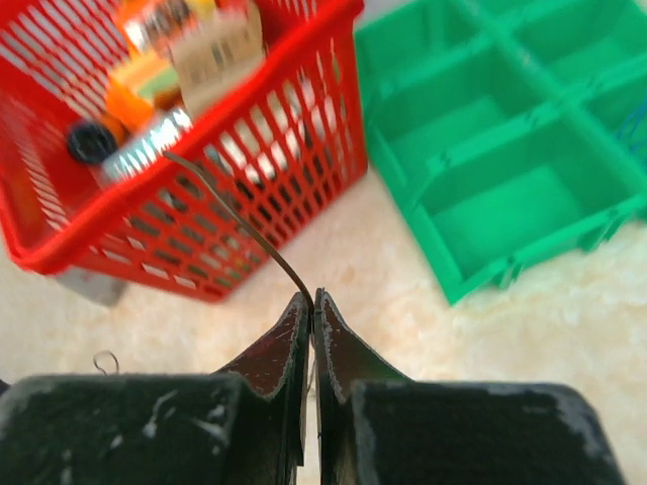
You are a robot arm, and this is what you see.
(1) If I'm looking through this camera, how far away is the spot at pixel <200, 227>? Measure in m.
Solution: 0.347
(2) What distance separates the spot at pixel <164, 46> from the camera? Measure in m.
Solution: 0.547
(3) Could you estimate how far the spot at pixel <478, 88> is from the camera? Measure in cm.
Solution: 47.6
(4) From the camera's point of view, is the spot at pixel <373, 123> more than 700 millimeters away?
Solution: nope
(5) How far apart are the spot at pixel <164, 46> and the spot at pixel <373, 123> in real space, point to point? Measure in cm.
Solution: 32.1
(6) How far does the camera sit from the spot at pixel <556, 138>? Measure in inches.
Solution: 15.4
